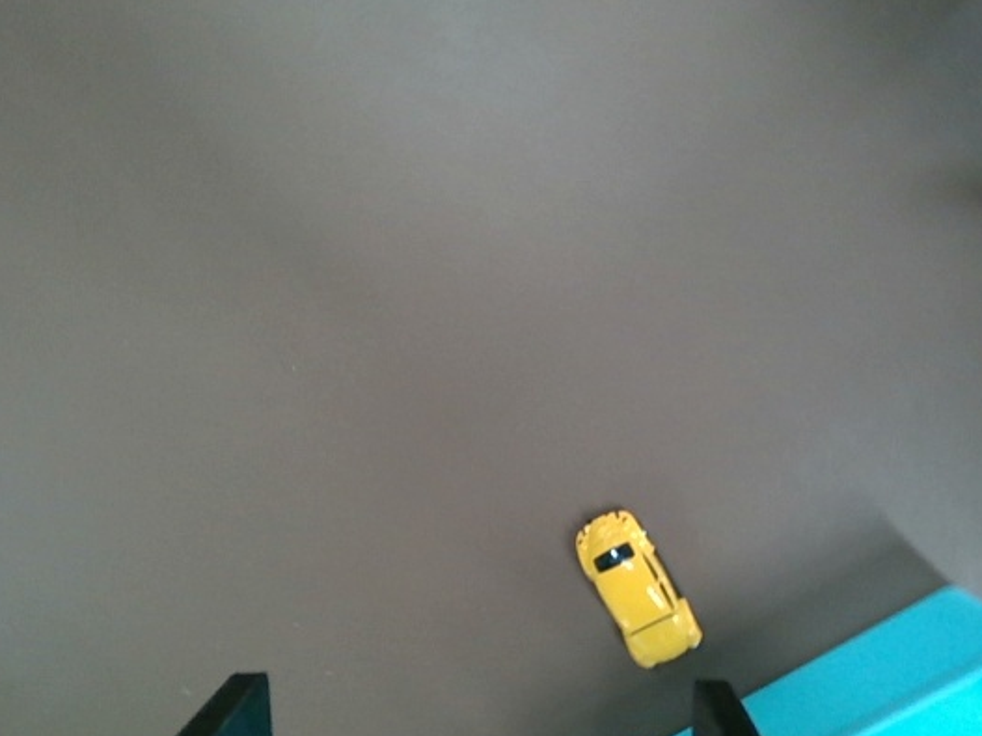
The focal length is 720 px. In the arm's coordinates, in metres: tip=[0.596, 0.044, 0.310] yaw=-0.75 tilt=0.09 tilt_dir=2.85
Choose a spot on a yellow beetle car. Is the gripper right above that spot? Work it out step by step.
Yellow beetle car: pixel (653, 615)
Where the gripper would land: (553, 447)
Error right in the picture ≈ 0.064 m
Error up in the picture ≈ -0.101 m
Picture right, in the arm's axes = (cos(yaw), sin(yaw)) = (cos(-0.75), sin(-0.75)) = (0.732, -0.682)
Picture up, in the arm's axes = (-sin(yaw), cos(yaw)) = (0.682, 0.732)
Move = error right * picture right + error up * picture up = 0.064 * (0.732, -0.682) + (-0.101) * (0.682, 0.732) = (-0.022, -0.118) m
Goal = tip + move = (0.596, 0.044) + (-0.022, -0.118) = (0.574, -0.074) m
Distance to move = sqrt((-0.022)^2 + (-0.118)^2) = 0.120 m
Lined up (within 0.02 m)? 0.120 >= 0.02, so no
